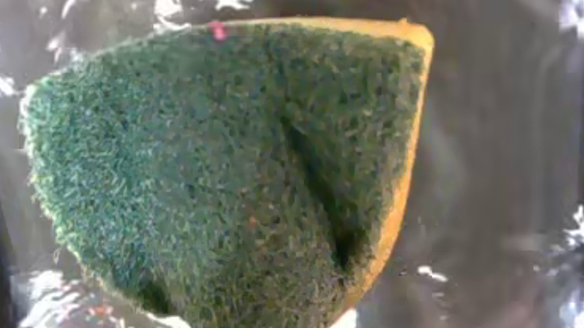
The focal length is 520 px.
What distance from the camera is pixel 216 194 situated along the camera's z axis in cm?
8.2

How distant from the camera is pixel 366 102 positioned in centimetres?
8.7

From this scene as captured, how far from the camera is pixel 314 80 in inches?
3.37

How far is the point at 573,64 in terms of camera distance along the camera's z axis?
0.444ft

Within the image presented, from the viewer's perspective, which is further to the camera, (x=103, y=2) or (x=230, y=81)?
(x=103, y=2)

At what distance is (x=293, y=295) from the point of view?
80mm

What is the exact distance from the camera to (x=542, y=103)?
139 mm

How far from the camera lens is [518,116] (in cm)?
14.0

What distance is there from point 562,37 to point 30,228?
15.6 cm

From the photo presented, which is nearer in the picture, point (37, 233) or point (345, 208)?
point (345, 208)

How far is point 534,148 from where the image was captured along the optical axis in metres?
0.143

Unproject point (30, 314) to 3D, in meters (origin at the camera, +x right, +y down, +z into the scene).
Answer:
(-0.083, 0.048, 0.157)

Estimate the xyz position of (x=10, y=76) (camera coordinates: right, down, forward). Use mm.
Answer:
(-78, -24, 135)

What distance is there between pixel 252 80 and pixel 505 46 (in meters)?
0.080

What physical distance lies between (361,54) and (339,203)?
0.083ft

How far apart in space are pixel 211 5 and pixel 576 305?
134 mm

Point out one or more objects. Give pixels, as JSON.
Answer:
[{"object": "sponge", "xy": [222, 171]}]
